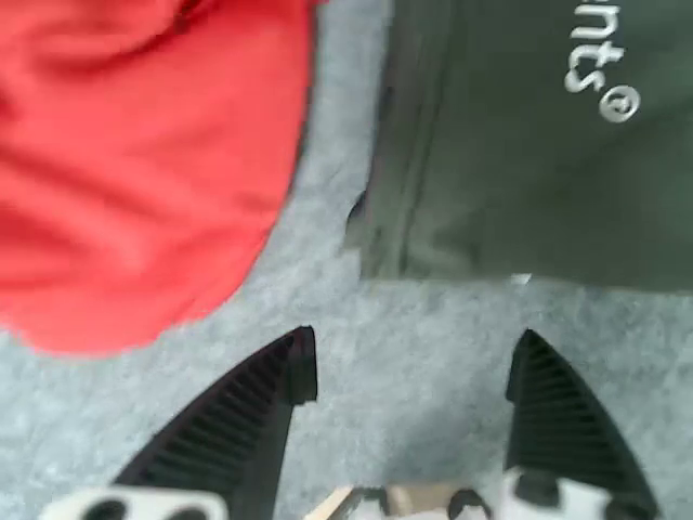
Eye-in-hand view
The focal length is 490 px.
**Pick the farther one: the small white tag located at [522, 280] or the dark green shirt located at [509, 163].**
the small white tag

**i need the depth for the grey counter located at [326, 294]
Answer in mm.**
225 mm

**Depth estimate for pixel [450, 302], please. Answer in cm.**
22.7 cm

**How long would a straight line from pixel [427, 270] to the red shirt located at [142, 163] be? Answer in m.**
0.117 m

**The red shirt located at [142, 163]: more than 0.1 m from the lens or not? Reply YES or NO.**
YES

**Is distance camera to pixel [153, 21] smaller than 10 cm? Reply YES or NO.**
NO

